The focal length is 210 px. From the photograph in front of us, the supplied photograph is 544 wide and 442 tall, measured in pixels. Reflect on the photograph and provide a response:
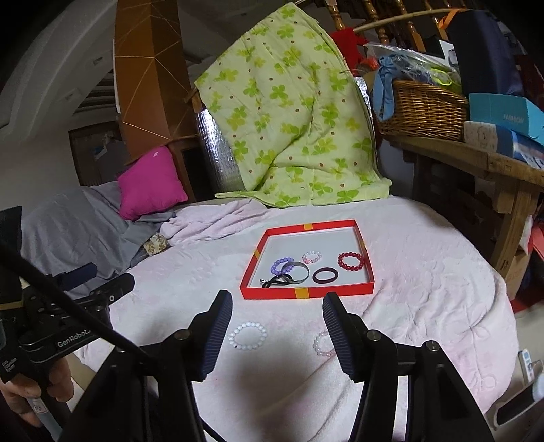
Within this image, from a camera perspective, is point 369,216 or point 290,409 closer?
point 290,409

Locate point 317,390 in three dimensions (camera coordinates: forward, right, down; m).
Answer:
(0.229, 0.057, 0.208)

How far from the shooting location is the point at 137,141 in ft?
3.205

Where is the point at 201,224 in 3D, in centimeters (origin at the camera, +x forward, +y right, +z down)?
(79.8, -29.8, -6.0)

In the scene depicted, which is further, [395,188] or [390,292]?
[395,188]

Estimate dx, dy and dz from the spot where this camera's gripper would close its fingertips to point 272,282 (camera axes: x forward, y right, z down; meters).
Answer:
(0.308, -0.009, 0.054)

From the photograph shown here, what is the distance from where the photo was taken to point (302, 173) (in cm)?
96.6

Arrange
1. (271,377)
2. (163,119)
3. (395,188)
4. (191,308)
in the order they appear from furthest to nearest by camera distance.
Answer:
(395,188) > (163,119) > (191,308) > (271,377)

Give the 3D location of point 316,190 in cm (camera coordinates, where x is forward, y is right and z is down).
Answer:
(91.1, 18.2, -22.1)

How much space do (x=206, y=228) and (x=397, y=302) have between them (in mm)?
702

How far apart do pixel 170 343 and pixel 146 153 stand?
1264 mm

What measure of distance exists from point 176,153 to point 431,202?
1467 millimetres

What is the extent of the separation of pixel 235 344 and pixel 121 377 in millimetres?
309

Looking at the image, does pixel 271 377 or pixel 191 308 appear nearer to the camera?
pixel 271 377

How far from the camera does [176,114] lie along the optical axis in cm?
98.2

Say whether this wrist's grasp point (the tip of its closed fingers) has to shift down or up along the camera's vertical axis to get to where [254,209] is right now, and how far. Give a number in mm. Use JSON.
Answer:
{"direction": "up", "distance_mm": 159}

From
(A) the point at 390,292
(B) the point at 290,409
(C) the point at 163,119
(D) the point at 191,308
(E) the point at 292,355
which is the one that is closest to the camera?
(B) the point at 290,409

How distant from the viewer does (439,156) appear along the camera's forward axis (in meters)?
0.459

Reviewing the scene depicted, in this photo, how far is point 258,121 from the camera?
0.967 m

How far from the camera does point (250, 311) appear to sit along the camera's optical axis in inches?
15.46

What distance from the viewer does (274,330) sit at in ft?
1.116

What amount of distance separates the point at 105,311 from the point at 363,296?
38.7cm

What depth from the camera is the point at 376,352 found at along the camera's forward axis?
2.55 inches

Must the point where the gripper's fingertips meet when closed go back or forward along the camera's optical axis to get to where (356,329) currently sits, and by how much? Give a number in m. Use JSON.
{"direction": "back", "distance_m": 0.047}

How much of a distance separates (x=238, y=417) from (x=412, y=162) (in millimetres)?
1306

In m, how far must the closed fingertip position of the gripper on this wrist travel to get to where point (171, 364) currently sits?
0.081

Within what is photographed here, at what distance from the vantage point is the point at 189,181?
110.6 cm
